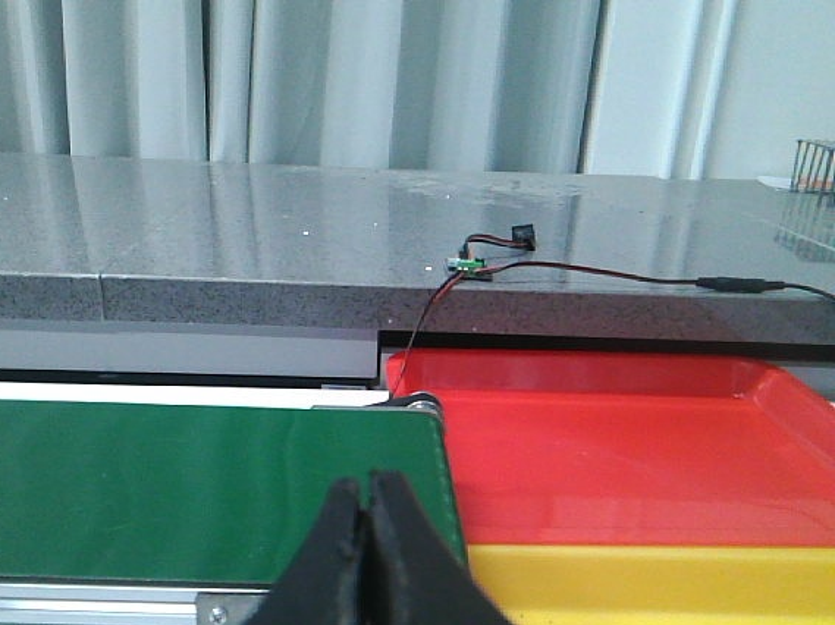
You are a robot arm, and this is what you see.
lateral delta fingertips to the red tray located at (614, 454)
(A) right 0.175 m
(B) left 0.175 m
Answer:
(A)
How far forward must the end effector still travel before its fingertips come level with the yellow tray located at (672, 616)?
(A) 0.118 m
(B) 0.070 m
(C) 0.041 m
(D) 0.199 m
Answer:
(D)
To aim at the yellow tray located at (672, 616), where should the TCP go, across and up or down?
(A) right 0.153 m / up 0.192 m
(B) left 0.153 m / up 0.192 m
(C) left 0.153 m / down 0.192 m
(D) right 0.153 m / down 0.192 m
Answer:
(D)
Does the TCP fall short of the red tray located at (614, 454) after 0.8 m along its heading?
(A) Yes
(B) No
Answer:
(B)
